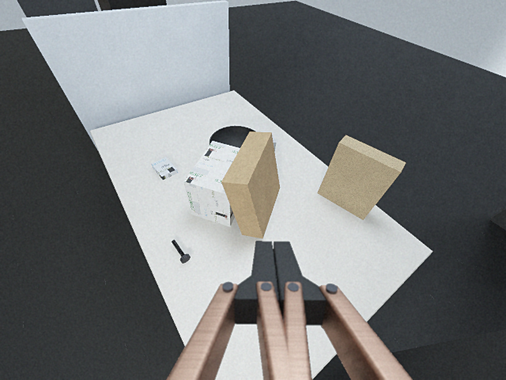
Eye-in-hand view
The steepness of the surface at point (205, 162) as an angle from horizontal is 0 deg.
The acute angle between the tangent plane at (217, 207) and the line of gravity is 0 deg.
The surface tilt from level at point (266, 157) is 75 deg.
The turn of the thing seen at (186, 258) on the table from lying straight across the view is 49 deg.
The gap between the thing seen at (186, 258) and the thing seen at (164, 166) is 17.9 cm.
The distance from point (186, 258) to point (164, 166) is 26.0 cm.
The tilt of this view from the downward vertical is 40 deg.
